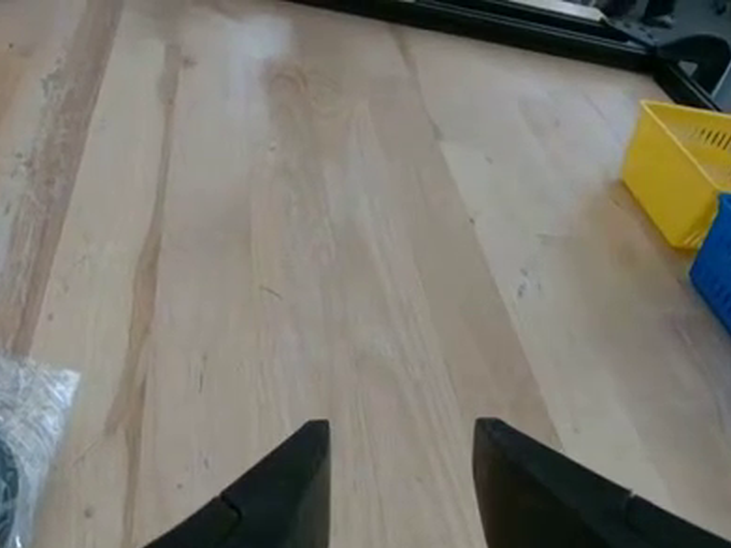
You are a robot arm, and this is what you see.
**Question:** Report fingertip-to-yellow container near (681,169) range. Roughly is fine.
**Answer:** 39 centimetres.

